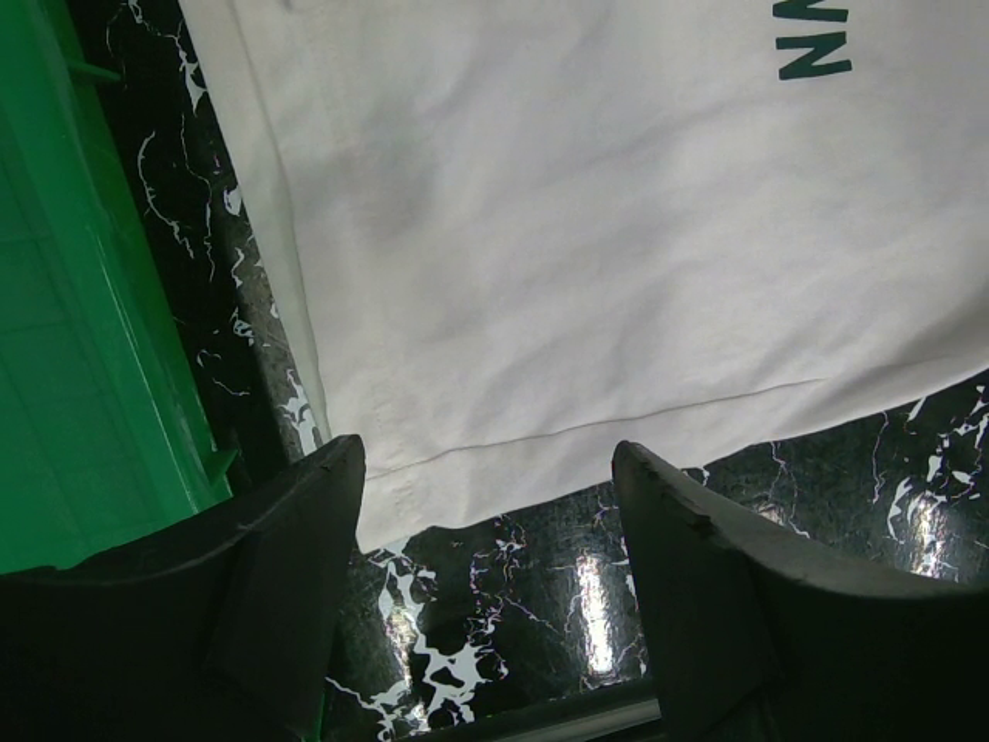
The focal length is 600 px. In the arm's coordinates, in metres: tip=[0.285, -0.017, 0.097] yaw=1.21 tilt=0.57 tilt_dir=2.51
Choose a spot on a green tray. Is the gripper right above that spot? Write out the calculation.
Green tray: pixel (112, 456)
Spot straight below the gripper: (453, 358)
Gap right in the image: about -0.128 m
Gap up in the image: about -0.033 m
Image right, in the arm's axes = (cos(yaw), sin(yaw)) = (cos(1.21), sin(1.21)) = (0.353, 0.936)
Image up, in the arm's axes = (-sin(yaw), cos(yaw)) = (-0.936, 0.353)
Move = gap right * image right + gap up * image up = -0.128 * (0.353, 0.936) + (-0.033) * (-0.936, 0.353) = (-0.014, -0.131) m
New position = tip + move = (0.285, -0.017) + (-0.014, -0.131) = (0.271, -0.148) m
Distance to move = sqrt((-0.014)^2 + (-0.131)^2) = 0.132 m
Lined up (within 0.02 m)? 0.132 >= 0.02, so no
